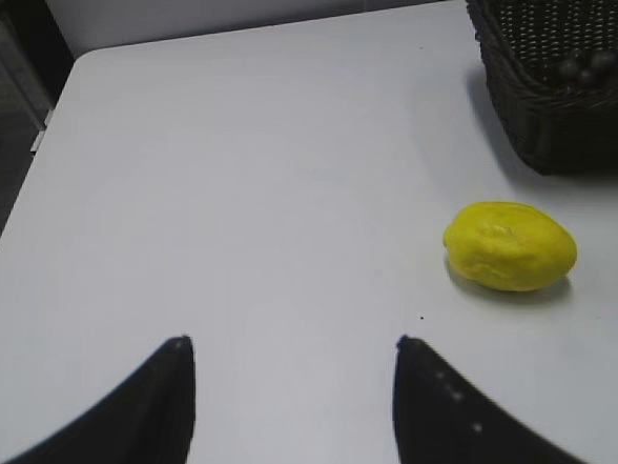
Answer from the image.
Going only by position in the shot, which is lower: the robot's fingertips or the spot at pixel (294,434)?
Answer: the spot at pixel (294,434)
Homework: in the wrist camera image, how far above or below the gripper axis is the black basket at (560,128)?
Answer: 5 mm up
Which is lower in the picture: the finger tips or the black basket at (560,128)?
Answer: the finger tips
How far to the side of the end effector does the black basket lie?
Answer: 228 mm right
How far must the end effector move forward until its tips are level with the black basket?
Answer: 342 mm
